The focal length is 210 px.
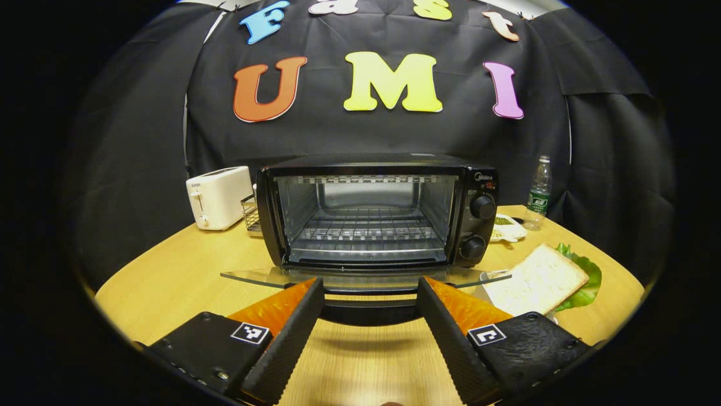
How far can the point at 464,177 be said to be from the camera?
0.808ft

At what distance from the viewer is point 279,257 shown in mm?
312

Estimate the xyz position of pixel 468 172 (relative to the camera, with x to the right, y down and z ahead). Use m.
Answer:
(0.140, -0.046, 0.242)

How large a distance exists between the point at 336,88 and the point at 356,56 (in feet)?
0.582

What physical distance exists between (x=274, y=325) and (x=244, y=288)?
0.265 meters

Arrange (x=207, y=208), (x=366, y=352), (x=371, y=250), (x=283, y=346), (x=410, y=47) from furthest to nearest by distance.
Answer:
(x=410, y=47) → (x=207, y=208) → (x=371, y=250) → (x=366, y=352) → (x=283, y=346)

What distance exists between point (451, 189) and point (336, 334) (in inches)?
10.64

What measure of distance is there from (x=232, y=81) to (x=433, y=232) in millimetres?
966

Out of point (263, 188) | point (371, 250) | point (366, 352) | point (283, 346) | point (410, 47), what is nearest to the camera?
point (283, 346)

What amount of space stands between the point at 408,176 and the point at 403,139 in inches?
18.13

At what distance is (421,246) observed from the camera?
34.6 centimetres

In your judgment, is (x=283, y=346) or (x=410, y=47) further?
(x=410, y=47)

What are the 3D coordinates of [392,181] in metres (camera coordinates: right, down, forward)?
(0.040, -0.031, 0.258)

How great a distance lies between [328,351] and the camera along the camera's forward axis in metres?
0.177

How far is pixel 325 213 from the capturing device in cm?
49.0

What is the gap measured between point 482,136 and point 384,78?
432mm

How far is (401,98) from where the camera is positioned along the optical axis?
2.039 feet

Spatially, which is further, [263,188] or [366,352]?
[263,188]

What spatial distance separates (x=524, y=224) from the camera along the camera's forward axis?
44.1cm

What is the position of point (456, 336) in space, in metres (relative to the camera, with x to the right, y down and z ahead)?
(0.041, 0.068, 0.066)

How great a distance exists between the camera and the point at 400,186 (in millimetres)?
475

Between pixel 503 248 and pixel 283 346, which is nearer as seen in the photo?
pixel 283 346

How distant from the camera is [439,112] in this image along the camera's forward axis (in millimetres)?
624
